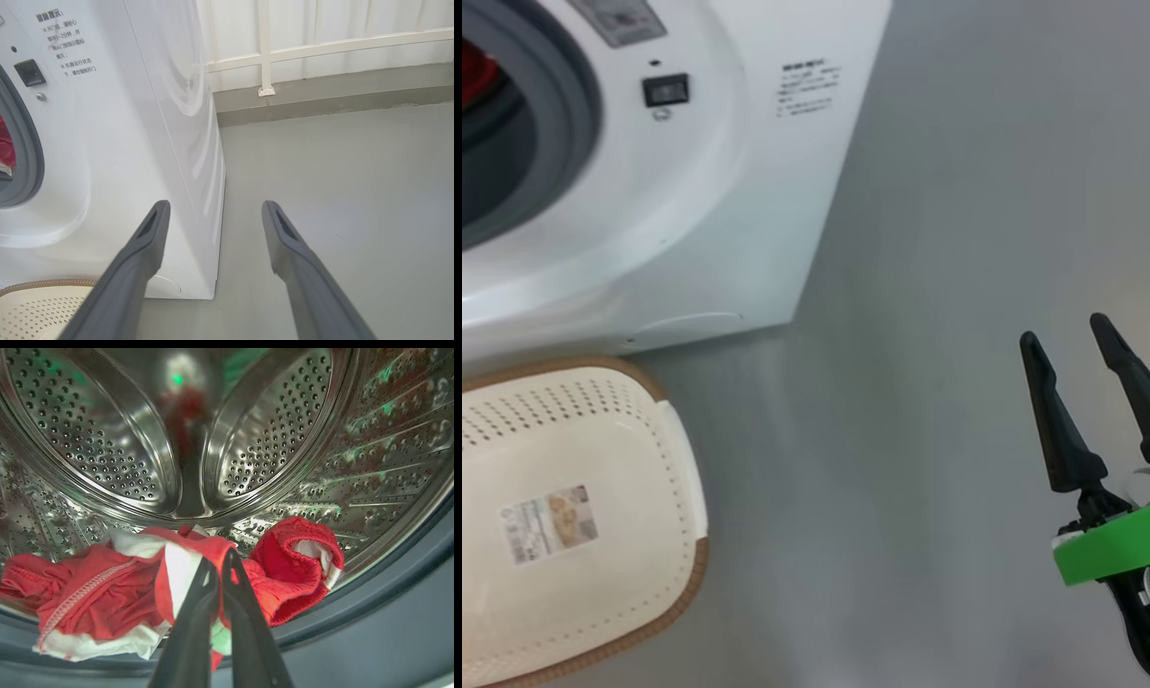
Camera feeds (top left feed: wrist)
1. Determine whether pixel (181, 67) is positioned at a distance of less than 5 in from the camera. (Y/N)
N
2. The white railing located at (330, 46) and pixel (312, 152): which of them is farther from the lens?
the white railing located at (330, 46)
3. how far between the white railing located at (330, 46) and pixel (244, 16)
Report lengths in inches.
13.5 in
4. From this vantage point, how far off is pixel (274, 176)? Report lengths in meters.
0.696 m
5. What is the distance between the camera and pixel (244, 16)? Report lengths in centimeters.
83.7 cm
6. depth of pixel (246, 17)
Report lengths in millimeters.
839 mm
